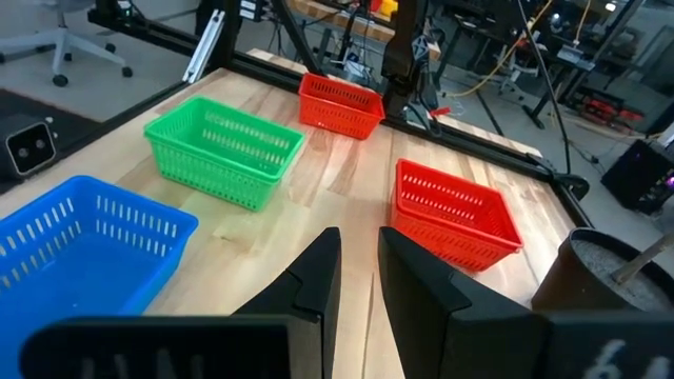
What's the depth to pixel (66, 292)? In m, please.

Roughly 0.26 meters from the viewpoint.

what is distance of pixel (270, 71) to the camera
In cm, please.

That's 72 centimeters.

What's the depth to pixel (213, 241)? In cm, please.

35 centimeters from the camera.

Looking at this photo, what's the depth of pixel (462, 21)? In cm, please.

That's 368 centimeters.

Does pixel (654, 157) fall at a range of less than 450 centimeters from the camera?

Yes

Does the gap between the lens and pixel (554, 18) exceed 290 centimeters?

Yes

